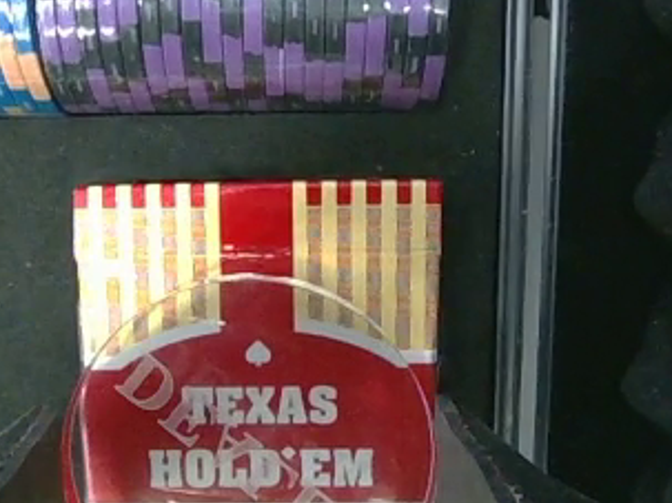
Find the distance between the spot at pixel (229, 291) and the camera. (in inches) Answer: It's roughly 5.8in from the lens.
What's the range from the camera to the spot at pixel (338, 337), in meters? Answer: I'd estimate 0.148m.
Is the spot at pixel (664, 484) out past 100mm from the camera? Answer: yes
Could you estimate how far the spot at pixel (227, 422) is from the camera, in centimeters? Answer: Roughly 14.6cm.
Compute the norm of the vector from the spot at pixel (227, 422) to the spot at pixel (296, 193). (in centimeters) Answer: It's about 4.1cm.
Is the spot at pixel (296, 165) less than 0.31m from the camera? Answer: yes
